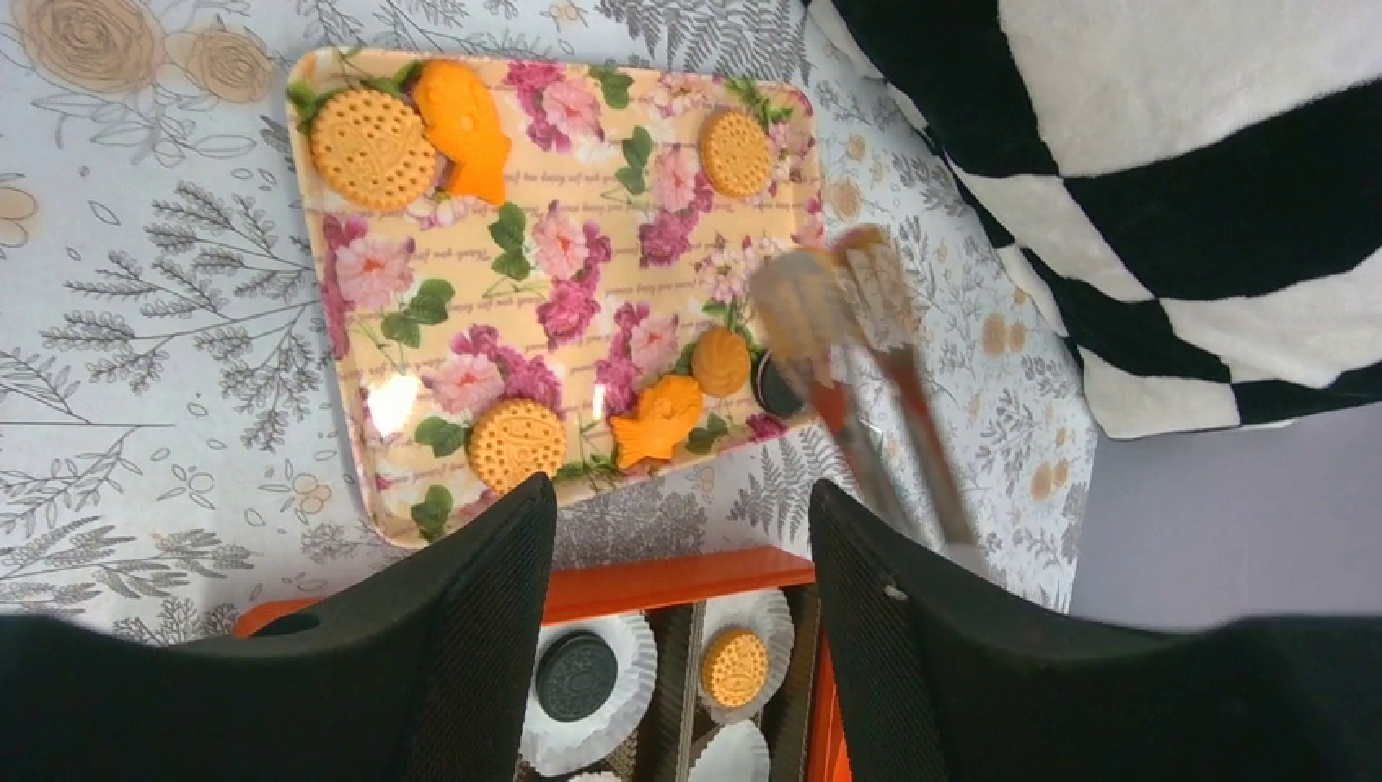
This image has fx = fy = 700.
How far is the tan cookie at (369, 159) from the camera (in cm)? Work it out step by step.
Real size ~ 4.7 cm
Edge pixels: (359, 204), (386, 95)
Size in the image = sqrt((386 - 359)**2 + (204 - 95)**2) = 112 px
Distance from the camera = focal length * real size / size in the image = 700 * 4.7 / 112 = 29.4 cm
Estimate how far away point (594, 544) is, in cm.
39.0
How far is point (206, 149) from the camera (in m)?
0.266
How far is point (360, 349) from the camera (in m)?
0.304
